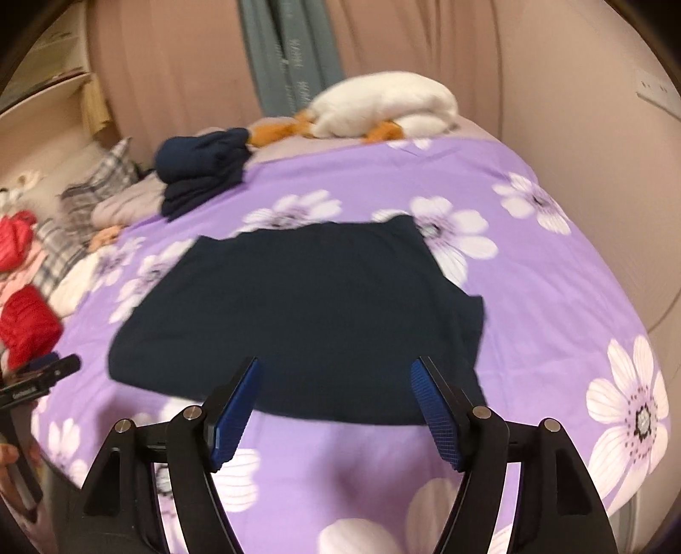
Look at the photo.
From the viewpoint of this photo, the point at x=124, y=344 is 337 mm away.
Between the point at x=512, y=431 and the point at x=240, y=163, the nearer to the camera turns out to be the point at x=512, y=431.
With the point at x=326, y=413 set to zero depth, the point at x=240, y=220 sits at 341 mm.
In the real scene, the point at x=416, y=351 and the point at x=240, y=220 are separated by 499 mm, point to point.
